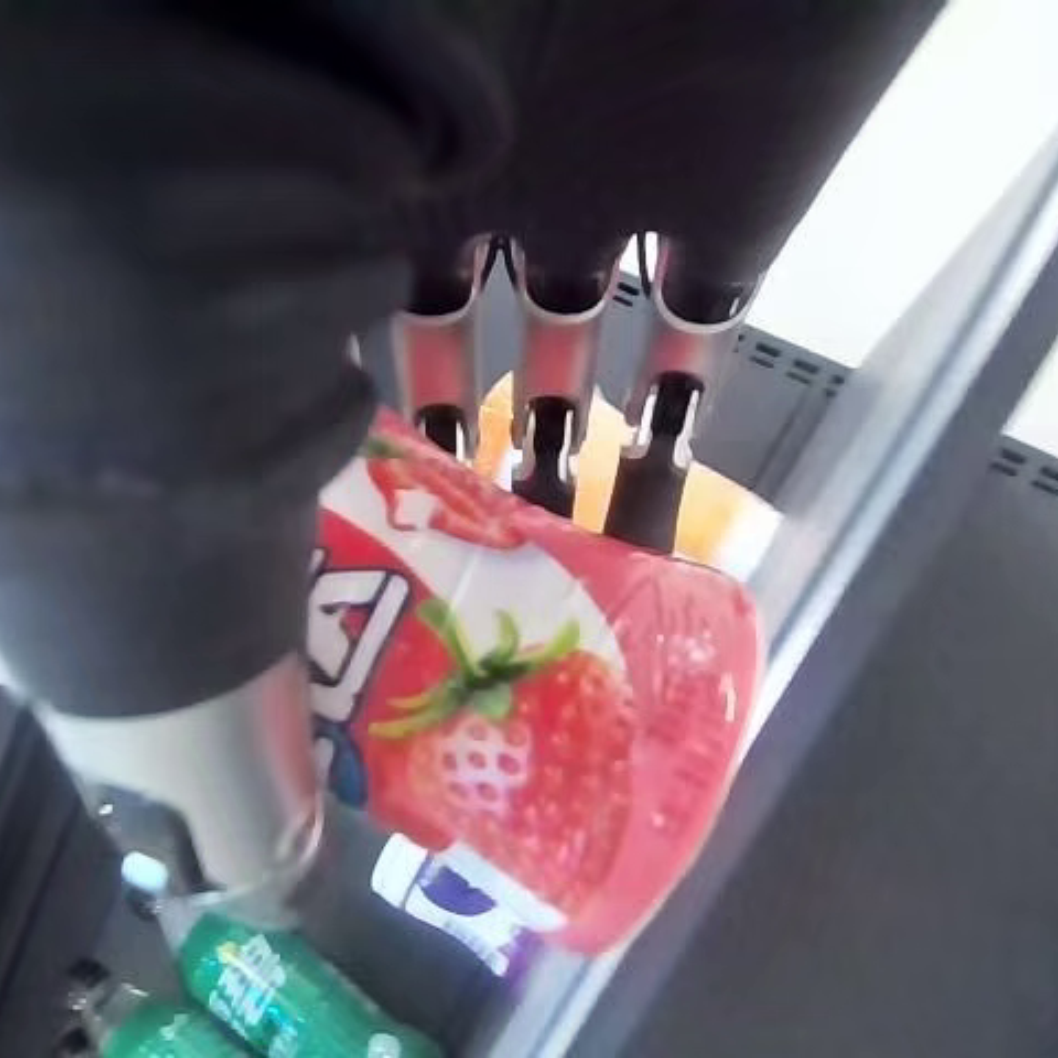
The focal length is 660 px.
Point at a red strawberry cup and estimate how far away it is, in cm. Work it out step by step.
Pixel: (534, 682)
Opposite edges: (428, 848), (579, 529)
Size in the image = sqrt((579 - 428)^2 + (848 - 529)^2) = 353 px
Physical size: about 4.7 cm
Depth = focal length * physical size / size in the image = 660 * 4.7 / 353 = 8.8 cm
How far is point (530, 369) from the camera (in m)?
0.136
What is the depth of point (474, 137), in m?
0.053
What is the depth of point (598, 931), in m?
0.086
